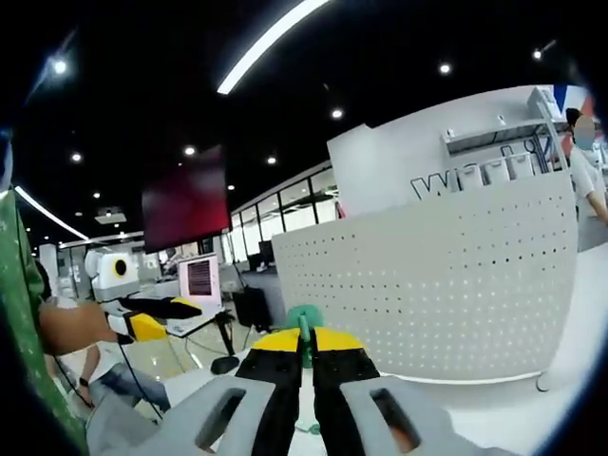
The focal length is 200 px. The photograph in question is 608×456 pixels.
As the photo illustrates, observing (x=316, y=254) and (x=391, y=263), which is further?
(x=316, y=254)

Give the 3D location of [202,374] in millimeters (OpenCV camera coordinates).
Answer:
(-316, 423, 438)

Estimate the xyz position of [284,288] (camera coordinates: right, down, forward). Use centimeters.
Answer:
(-6.5, 15.4, 56.5)

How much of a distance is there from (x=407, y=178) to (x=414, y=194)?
24.3 cm

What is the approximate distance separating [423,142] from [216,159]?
8.503 feet

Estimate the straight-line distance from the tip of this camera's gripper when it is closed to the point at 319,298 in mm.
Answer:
358

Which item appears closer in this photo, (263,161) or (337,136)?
(337,136)

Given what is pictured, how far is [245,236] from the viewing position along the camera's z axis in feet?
19.492

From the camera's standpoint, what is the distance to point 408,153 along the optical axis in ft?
7.638

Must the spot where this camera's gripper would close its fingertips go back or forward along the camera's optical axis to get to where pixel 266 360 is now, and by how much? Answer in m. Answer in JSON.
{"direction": "back", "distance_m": 0.059}

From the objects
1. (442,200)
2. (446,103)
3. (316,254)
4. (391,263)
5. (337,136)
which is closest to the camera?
(442,200)

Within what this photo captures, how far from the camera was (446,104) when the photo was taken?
1.803 metres

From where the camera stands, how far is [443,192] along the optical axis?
6.881 feet

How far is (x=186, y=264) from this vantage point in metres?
0.876

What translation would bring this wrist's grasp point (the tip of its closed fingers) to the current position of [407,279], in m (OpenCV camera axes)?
(0.165, 0.024, 0.191)

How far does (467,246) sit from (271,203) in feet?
17.017

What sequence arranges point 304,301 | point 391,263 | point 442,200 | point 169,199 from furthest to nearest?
point 169,199 > point 304,301 > point 391,263 > point 442,200

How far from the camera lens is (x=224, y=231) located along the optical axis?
0.674m

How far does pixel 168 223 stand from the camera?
0.764 metres

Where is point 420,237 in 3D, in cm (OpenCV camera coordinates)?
(18.7, 0.5, 29.6)

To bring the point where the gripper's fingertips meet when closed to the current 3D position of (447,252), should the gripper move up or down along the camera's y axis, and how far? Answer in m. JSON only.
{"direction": "up", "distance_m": 0.028}

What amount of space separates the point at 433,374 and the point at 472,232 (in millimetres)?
295

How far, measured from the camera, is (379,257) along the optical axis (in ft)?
1.160

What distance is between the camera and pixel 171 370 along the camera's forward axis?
1.309m

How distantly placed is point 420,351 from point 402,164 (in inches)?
104.33

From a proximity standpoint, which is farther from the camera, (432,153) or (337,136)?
(337,136)

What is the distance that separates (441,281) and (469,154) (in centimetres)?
260.0
